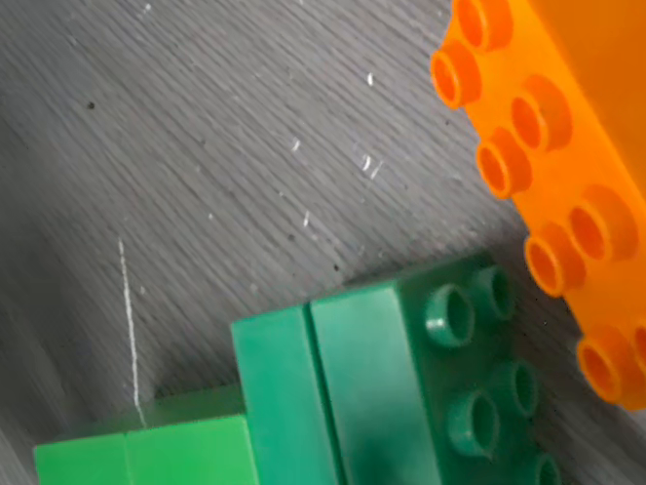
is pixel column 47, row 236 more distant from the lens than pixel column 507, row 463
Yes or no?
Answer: yes
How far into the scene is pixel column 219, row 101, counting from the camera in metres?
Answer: 0.174 m
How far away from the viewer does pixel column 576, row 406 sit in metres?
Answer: 0.118 m
